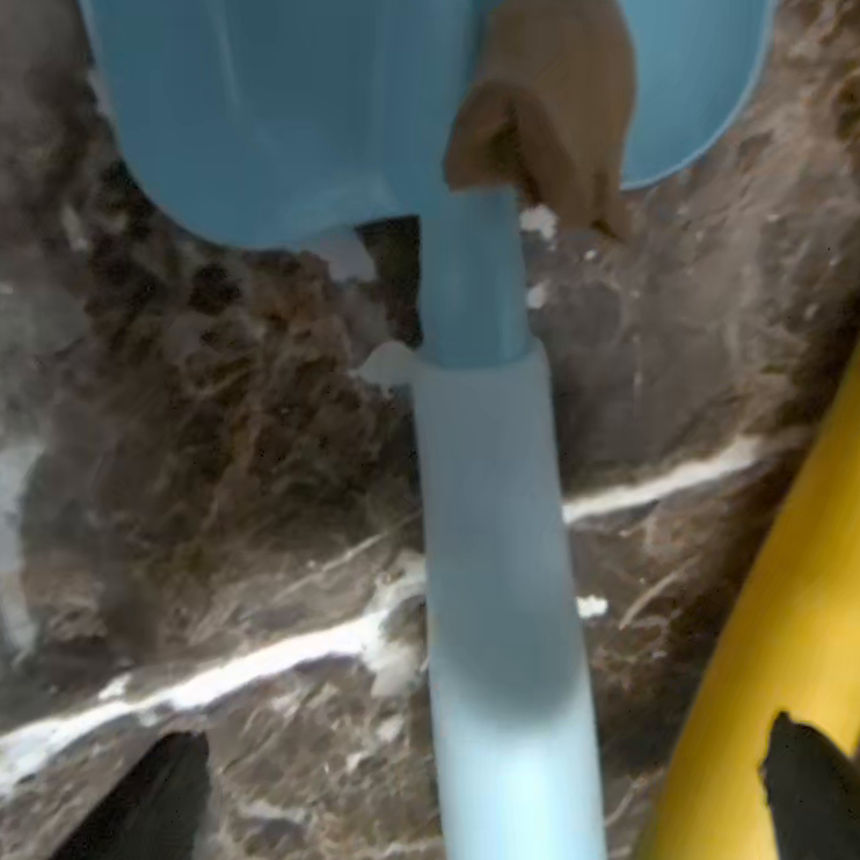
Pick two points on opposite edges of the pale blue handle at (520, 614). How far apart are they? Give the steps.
True span ≈ 1.9 cm
Edges: (429, 623), (575, 609)
Span in the image = √((575 − 429)² + (623 − 609)²) = 147 px
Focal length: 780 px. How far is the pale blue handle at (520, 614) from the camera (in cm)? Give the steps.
Distance = focal length × true span / span in the image = 780 × 1.9 / 147 = 10.1 cm
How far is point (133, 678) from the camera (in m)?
0.109
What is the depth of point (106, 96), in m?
0.083
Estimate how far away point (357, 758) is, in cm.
12.9
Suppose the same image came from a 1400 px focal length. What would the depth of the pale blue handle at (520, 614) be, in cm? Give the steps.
Distance = focal length × true span / span in the image = 1400 × 1.9 / 147 = 18.1 cm
